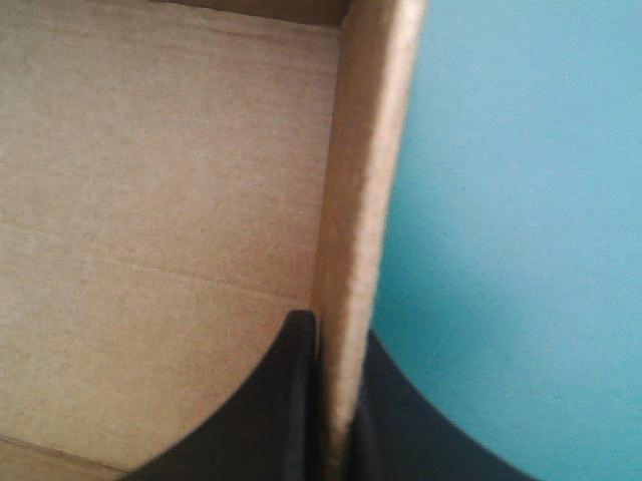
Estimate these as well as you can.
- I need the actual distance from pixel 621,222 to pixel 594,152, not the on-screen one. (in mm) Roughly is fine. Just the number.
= 25
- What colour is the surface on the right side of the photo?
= It is a blue-teal colour.
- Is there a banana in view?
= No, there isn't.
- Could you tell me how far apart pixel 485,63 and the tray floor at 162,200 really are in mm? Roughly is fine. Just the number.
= 126
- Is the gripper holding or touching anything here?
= The dark gripper tips appear to be at the brown cardboard-like edge running up the middle.
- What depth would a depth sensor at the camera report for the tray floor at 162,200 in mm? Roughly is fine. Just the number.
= 185
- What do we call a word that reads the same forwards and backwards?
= It is called a palindrome.
